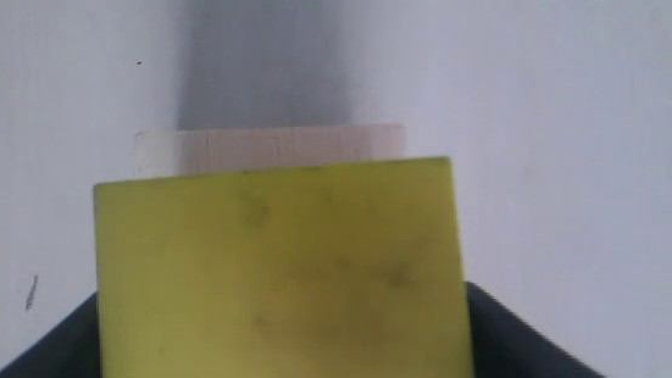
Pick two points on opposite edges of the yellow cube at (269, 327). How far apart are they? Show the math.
Actual span ≈ 6.1 cm
Edges: (100, 336), (468, 317)
Span in pixels = sqrt((468 - 100)^2 + (336 - 317)^2) = 368 px
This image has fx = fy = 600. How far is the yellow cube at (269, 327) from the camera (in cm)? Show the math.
Depth = focal length * actual span / span in pixels = 600 * 6.1 / 368 = 9.9 cm
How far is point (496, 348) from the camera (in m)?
0.10
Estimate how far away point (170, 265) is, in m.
0.10
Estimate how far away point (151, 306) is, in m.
0.10
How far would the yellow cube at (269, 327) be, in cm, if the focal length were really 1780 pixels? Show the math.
Depth = focal length * actual span / span in pixels = 1780 * 6.1 / 368 = 29.5 cm
